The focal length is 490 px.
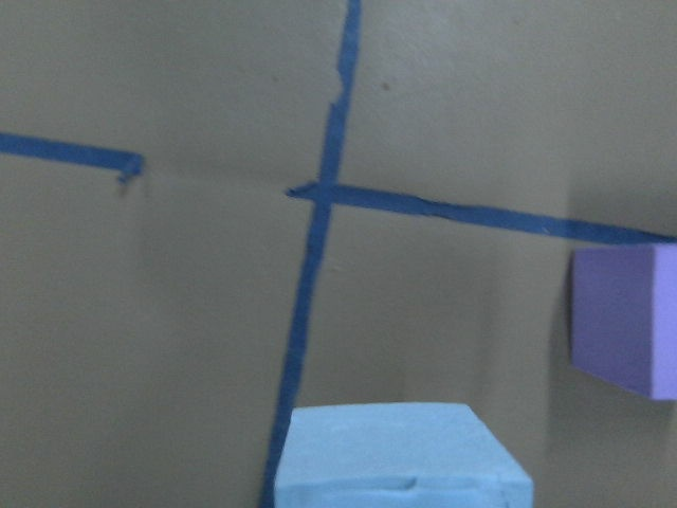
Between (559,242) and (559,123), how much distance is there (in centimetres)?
6.1

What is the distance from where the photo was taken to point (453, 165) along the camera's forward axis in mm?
245

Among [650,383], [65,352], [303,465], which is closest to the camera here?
[303,465]

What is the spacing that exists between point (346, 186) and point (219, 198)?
62 mm

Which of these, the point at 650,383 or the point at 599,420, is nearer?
the point at 650,383

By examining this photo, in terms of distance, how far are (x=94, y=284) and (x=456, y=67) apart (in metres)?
0.207

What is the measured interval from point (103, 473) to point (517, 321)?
0.215 metres

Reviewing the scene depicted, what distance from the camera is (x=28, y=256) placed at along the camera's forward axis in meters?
0.233

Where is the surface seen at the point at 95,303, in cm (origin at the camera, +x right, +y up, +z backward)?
(-11.7, -2.4, -23.4)

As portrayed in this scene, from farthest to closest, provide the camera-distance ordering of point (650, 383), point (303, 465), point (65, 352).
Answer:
point (65, 352) > point (650, 383) > point (303, 465)

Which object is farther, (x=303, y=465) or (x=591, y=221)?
(x=591, y=221)

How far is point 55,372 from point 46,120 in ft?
0.396

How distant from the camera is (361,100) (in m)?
0.243

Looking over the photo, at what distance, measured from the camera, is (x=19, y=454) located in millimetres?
231

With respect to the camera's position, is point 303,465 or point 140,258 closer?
point 303,465

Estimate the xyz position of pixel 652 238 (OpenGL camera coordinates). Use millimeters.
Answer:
(160, 7, -250)

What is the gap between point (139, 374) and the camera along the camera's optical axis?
0.771 ft

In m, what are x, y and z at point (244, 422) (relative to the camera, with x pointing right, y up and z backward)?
(-0.046, -0.083, -0.238)

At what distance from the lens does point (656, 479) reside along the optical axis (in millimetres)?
249

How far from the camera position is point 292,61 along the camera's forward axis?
24.2cm

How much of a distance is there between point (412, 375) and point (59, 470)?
0.574ft

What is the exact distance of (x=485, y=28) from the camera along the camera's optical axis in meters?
0.248

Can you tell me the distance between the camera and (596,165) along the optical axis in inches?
9.82
